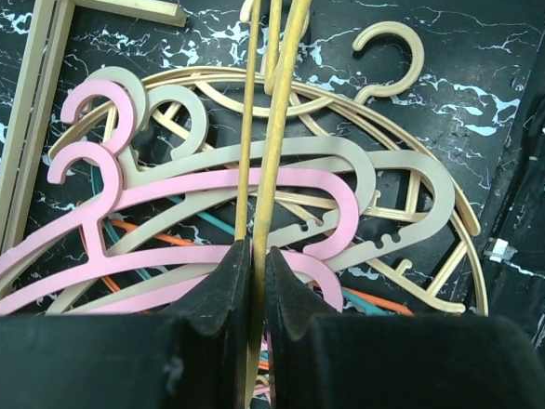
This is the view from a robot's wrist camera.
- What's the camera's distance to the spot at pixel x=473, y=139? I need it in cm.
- 33.8 centimetres
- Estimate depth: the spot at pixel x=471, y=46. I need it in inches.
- 13.3 inches
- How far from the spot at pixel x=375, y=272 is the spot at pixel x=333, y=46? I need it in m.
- 0.223 metres
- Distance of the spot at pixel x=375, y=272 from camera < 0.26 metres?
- no
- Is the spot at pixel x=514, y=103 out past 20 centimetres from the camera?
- yes
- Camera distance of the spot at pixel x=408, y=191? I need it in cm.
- 32.8 centimetres
